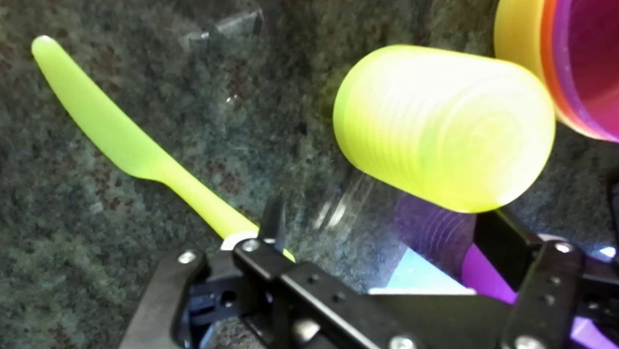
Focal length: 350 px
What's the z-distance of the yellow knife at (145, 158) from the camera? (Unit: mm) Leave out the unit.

183

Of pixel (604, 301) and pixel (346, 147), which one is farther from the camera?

pixel (346, 147)

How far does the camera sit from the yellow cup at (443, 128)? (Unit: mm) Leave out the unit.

123

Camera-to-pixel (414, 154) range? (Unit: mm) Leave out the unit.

131

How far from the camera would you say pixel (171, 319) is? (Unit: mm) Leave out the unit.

84

